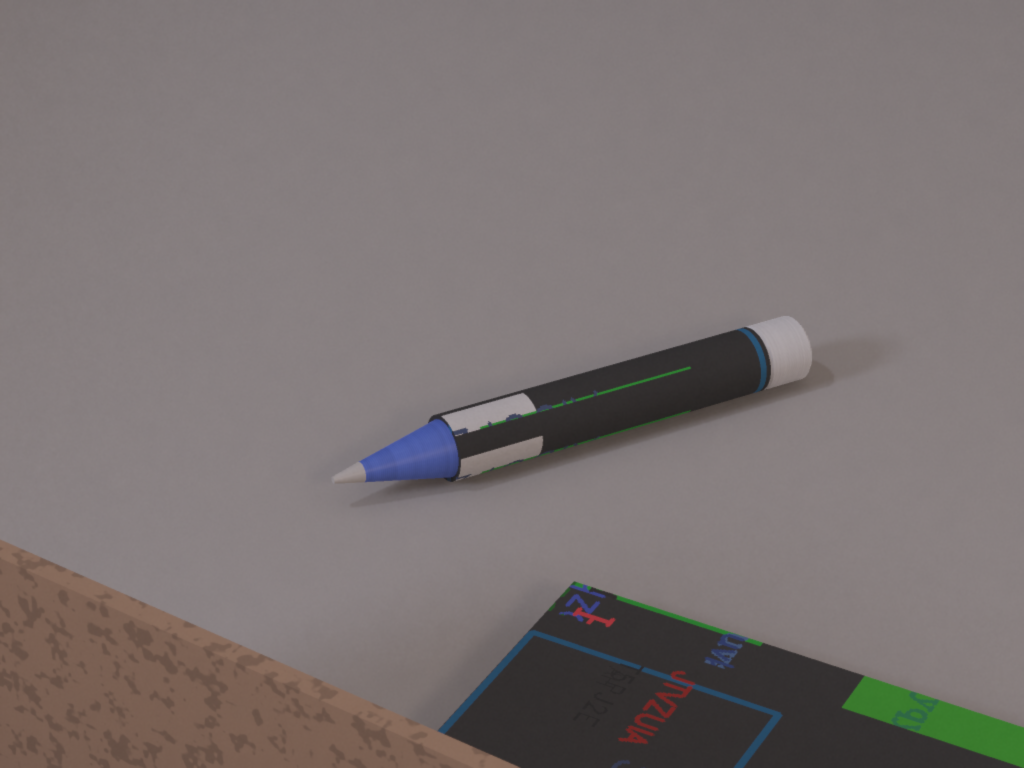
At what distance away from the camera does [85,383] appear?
0.817m

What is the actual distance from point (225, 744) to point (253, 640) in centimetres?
20.0

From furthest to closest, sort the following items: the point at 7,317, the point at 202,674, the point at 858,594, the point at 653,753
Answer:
the point at 7,317 > the point at 858,594 > the point at 653,753 > the point at 202,674

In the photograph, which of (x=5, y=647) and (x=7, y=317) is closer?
(x=5, y=647)

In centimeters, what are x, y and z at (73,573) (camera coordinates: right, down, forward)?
(-7.8, 3.3, 52.9)

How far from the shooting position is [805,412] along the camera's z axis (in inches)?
32.07

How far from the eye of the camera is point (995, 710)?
0.703m

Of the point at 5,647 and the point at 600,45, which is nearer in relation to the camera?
the point at 5,647

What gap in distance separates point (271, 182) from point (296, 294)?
0.071 m

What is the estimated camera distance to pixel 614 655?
69.6cm

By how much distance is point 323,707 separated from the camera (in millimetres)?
500

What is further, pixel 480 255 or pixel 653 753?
pixel 480 255

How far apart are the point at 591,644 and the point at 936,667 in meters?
0.085

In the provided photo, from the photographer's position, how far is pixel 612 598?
0.715 meters

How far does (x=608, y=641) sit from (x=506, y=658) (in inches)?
0.99

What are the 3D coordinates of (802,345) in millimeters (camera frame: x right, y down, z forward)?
(79, -11, 817)

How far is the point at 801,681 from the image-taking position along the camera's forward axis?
0.689 metres

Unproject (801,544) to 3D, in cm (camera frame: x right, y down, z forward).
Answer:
(7.4, 4.1, 76.0)

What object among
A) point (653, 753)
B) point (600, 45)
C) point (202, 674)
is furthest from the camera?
point (600, 45)

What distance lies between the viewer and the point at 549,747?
66.5 centimetres

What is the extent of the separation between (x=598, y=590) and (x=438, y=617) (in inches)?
1.60

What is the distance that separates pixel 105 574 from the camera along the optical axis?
740 millimetres

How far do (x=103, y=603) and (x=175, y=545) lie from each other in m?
0.231
